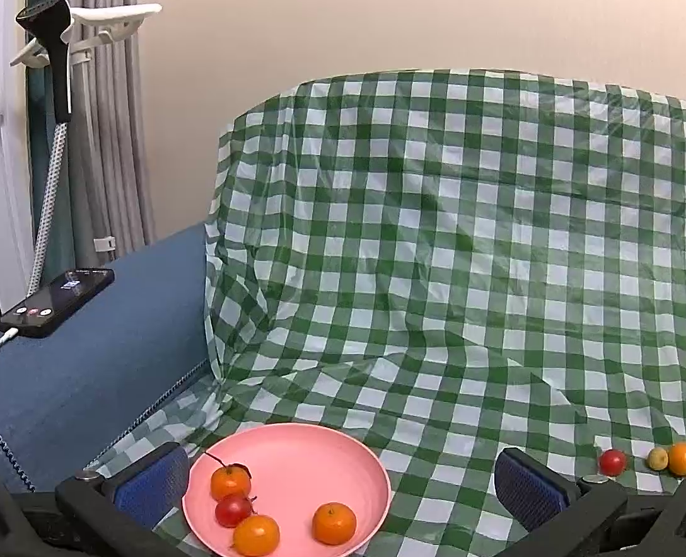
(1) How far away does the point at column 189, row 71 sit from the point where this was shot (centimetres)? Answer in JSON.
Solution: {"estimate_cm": 103.1}
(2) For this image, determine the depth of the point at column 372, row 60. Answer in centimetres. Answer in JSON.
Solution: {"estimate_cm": 88.2}
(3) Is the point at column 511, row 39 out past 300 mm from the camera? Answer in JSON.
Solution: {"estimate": true}
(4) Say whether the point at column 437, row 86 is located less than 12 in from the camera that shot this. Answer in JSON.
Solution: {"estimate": false}
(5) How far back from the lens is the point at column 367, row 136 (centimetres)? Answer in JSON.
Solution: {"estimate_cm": 77.9}
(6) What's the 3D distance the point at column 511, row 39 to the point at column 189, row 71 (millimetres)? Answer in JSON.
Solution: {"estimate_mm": 730}
